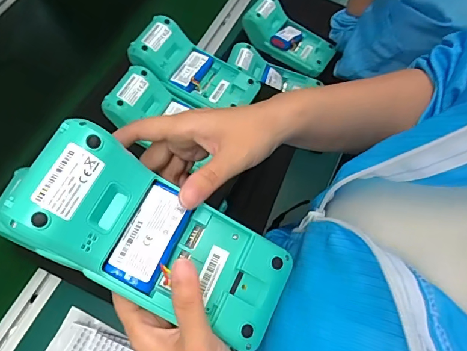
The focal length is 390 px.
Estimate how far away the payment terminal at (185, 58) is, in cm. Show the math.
Edges: (143, 29), (247, 104)
True size ≈ 17.8 cm
Size in the image = sqrt((247 - 143)^2 + (104 - 29)^2) = 128 px
Distance = focal length * true size / size in the image = 390 * 17.8 / 128 = 54.2 cm
